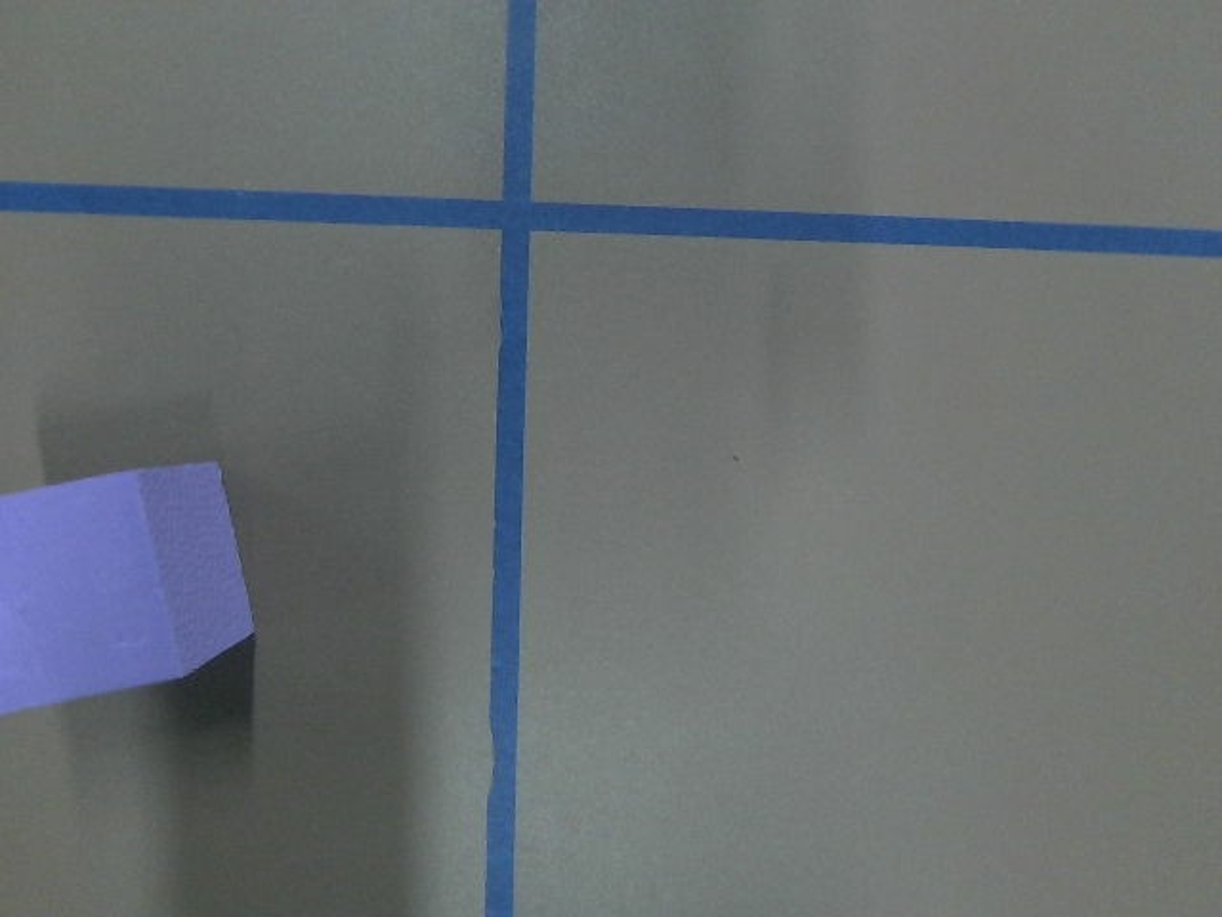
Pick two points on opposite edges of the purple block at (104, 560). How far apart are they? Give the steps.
Physical span ≈ 6.1 cm
Edge pixels: (88, 477), (131, 689)
Span in the image = √((131 - 88)² + (689 - 477)²) = 216 px
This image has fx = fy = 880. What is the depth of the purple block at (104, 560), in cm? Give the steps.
Distance = focal length · physical span / span in the image = 880 · 6.1 / 216 = 24.9 cm
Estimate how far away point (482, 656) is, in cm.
31.6
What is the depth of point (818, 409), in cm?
32.1
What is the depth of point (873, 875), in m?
0.33
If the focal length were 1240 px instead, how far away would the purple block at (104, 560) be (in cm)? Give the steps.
Distance = focal length · physical span / span in the image = 1240 · 6.1 / 216 = 35.0 cm
